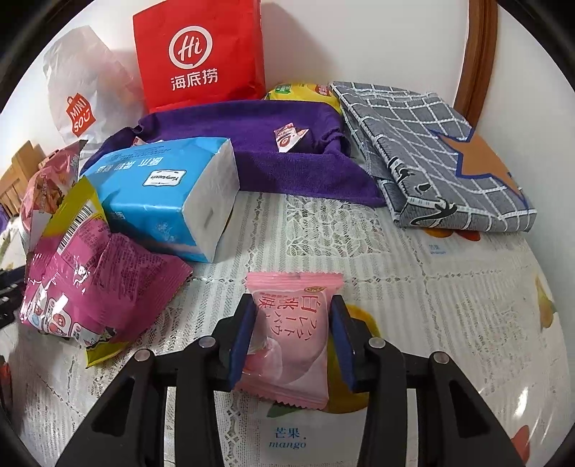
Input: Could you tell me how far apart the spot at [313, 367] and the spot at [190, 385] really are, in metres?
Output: roughly 0.060 metres
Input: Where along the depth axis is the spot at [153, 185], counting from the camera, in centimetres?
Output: roughly 11.0 centimetres
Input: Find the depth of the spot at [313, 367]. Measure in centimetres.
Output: roughly 9.3 centimetres
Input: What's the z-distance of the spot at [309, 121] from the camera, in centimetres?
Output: roughly 29.3 centimetres
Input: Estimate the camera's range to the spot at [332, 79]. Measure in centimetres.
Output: roughly 36.2 centimetres
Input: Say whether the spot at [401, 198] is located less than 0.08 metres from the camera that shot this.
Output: nope
